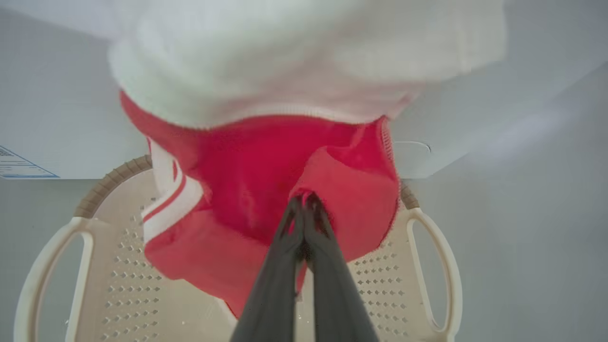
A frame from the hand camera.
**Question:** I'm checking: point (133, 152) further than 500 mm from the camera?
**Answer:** No

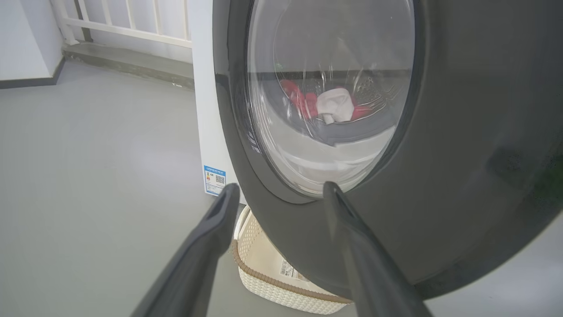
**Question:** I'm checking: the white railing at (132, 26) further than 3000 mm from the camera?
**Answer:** No

